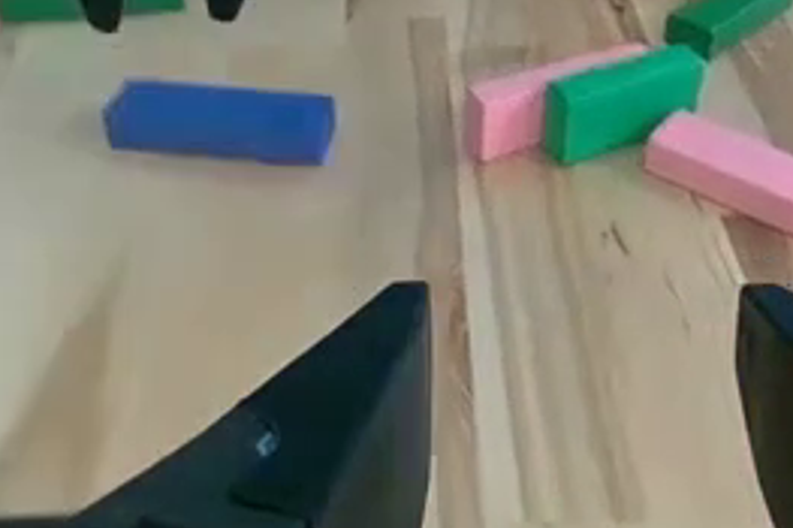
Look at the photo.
1. How far back from the lens is the blue block located at column 167, row 119, in cm? Reply in plain English.
The depth is 33.7 cm.
2. I'm about to grab the green block located at column 607, row 107. How wide is it, in cm? Reply in plain English.
Somewhere near 2.9 cm.
3. Give me the range from the camera to the green block located at column 607, row 107. Use cm. Reply in plain English.
About 34.4 cm from the camera.
